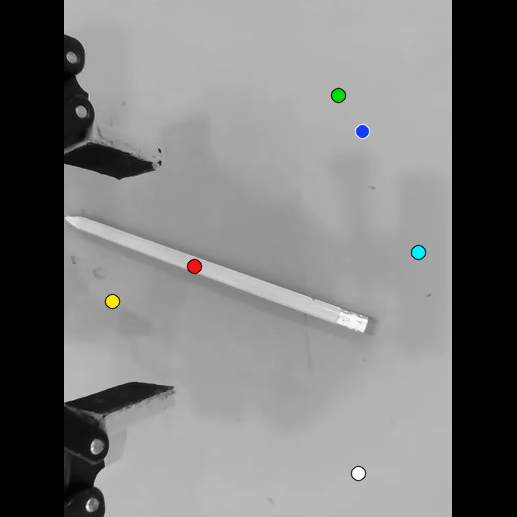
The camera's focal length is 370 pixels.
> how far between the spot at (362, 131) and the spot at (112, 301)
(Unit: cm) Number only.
15.9
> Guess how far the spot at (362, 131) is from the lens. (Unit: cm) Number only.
15.1
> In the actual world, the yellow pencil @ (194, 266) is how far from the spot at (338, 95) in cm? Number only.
10.3
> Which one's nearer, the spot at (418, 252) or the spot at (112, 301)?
spot at (418, 252)
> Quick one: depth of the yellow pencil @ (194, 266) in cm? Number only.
17.5
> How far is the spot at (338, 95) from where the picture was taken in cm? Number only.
15.3
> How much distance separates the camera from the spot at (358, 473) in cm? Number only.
16.4
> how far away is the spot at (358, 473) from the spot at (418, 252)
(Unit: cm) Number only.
11.5
